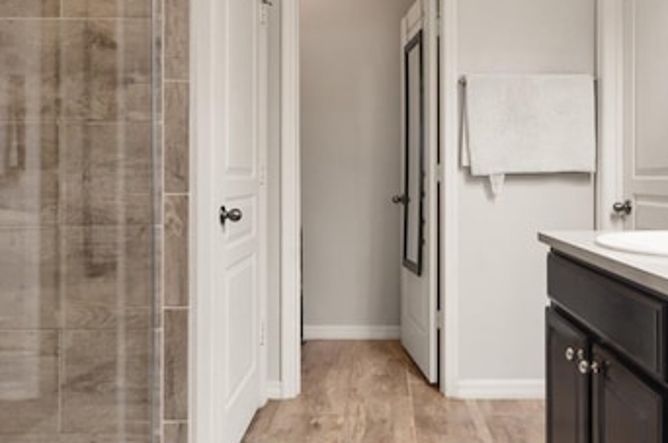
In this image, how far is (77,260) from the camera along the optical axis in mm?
1885

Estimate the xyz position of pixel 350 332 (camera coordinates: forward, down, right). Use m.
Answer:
(3.90, 0.67, 0.13)

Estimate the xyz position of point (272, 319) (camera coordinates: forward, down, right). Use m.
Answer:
(2.88, 0.42, -0.25)

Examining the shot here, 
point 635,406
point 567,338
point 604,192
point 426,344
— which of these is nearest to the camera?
point 635,406

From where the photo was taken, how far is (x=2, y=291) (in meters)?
1.75

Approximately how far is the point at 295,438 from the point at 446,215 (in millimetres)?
1081

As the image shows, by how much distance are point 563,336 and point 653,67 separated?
3.99ft

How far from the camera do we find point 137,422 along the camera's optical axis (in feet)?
6.33

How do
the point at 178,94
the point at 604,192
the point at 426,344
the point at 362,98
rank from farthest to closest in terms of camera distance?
the point at 362,98
the point at 426,344
the point at 604,192
the point at 178,94

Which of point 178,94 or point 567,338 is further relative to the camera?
point 178,94

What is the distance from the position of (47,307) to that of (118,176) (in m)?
0.39

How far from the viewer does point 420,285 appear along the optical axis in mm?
3110

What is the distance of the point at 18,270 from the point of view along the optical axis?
178 cm

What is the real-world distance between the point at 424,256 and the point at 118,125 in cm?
162

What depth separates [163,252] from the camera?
186 centimetres

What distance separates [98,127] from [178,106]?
0.22 meters

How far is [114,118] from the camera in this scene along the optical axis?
185cm

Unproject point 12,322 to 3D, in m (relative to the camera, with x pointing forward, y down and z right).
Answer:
(1.80, 0.25, -0.80)

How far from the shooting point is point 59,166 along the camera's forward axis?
1.81 meters

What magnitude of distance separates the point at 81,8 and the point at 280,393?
1.81 meters

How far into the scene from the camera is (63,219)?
6.04 feet

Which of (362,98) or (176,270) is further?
(362,98)

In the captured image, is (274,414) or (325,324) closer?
(274,414)
